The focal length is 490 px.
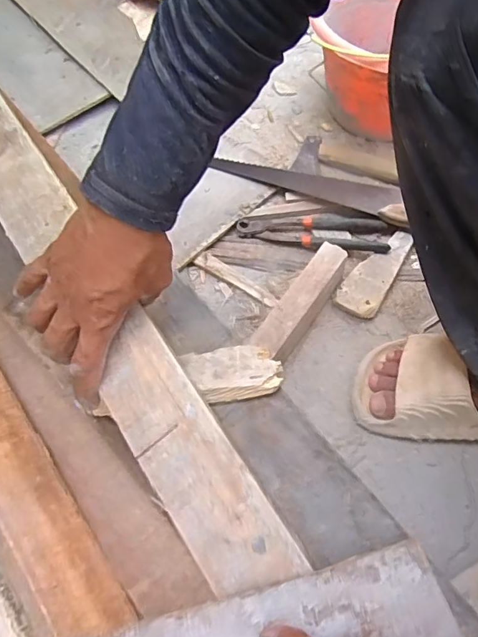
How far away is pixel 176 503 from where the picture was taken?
405mm

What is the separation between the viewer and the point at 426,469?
0.577 meters

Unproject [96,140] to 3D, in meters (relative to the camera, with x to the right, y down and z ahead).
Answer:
(-0.234, -0.308, 0.834)

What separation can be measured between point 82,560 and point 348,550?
234 millimetres

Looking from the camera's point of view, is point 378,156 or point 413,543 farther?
point 378,156

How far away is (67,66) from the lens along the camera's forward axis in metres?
0.895

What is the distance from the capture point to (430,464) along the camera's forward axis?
0.579m

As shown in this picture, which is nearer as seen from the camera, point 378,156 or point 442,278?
point 442,278

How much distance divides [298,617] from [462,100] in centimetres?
34.4

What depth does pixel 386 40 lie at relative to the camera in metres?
0.767

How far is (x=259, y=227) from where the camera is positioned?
70.7 centimetres

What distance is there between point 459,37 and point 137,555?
19.52 inches

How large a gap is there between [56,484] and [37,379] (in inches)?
5.21

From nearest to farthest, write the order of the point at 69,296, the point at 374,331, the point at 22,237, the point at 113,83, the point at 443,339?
the point at 69,296 < the point at 22,237 < the point at 443,339 < the point at 374,331 < the point at 113,83

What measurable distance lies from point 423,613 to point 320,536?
98mm

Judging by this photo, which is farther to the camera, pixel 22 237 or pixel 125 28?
pixel 125 28

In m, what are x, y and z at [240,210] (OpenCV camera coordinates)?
(0.006, -0.166, 0.720)

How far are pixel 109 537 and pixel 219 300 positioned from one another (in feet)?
0.970

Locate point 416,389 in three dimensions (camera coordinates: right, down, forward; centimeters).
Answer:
(20.9, 7.8, 55.7)

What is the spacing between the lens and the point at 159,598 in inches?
19.29

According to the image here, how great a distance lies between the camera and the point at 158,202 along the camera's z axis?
1.174 ft

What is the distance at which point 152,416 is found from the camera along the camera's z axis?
42.2 centimetres

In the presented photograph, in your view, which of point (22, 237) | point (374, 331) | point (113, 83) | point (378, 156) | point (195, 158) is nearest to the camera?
point (195, 158)
